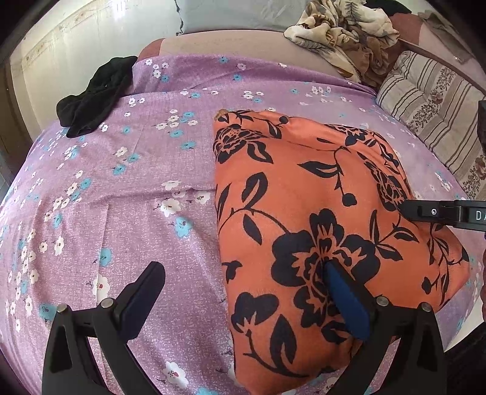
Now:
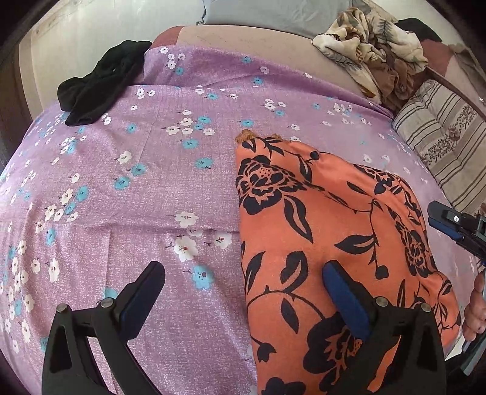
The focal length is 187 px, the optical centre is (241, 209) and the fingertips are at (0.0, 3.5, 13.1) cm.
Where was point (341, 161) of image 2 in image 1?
[310, 122]
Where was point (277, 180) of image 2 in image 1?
[244, 135]
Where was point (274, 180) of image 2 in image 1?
[241, 135]
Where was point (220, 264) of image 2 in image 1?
[200, 215]
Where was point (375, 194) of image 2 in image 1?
[347, 145]
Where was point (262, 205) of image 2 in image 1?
[230, 153]
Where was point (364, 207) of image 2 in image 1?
[329, 148]
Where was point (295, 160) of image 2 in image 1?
[264, 125]
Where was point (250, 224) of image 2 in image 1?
[221, 170]
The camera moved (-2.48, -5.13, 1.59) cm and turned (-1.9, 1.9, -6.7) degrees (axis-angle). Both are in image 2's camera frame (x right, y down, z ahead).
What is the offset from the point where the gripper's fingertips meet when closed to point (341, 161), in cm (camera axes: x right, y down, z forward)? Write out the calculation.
Same point in image 1: (310, 122)
Lens distortion: too large to triangulate
Depth by eye: about 19.0 cm
Right of the camera: about 11.6 cm
Down from the camera: about -5.6 cm
Offset = (right, down, depth) - fingertips = (11.6, -5.6, 19.0) - (0.0, 3.5, 13.1) = (11.6, -9.1, 5.9) cm
Is that point where the fingertips would close? no
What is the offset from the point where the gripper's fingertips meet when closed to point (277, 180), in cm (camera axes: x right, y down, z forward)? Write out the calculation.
Same point in image 1: (244, 135)
Lens distortion: small
Without the rotation = (244, 135) rotated by (1.9, -1.9, 6.7) degrees = (247, 128)
Parallax in y = 128 - 180 = -52 px
Pixels from centre = 128 - 209 = -81 px
Depth = (focal length * move down - pixels from centre * move ahead) / parallax = (187 * (-5.13) - (-81) * 1.59) / (-52) = (-959.31 - (-128.79)) / (-52) = -830.52 / (-52) = 16.0 cm
Right of the camera = (x - centre x) * depth / focal length = (277 - 241) * 16.0 / 187 = 3.1 cm
Down from the camera = (y - centre y) * depth / focal length = (180 - 209) * 16.0 / 187 = -2.5 cm
Offset = (right, down, depth) - fingertips = (3.1, -2.5, 16.0) - (0.0, 3.5, 13.1) = (3.1, -6.0, 2.9) cm
Is that point where the fingertips would close? no
